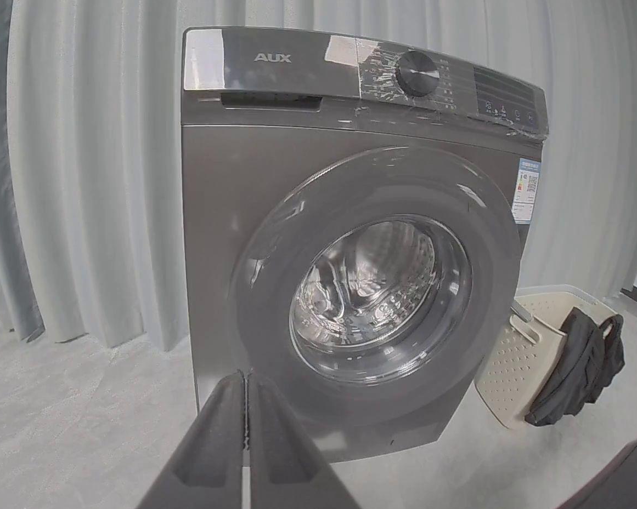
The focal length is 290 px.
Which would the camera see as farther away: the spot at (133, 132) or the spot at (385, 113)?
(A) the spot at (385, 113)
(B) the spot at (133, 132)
B

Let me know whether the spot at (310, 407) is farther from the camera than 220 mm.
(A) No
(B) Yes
B

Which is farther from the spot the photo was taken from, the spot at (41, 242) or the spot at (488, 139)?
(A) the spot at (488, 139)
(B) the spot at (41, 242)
B

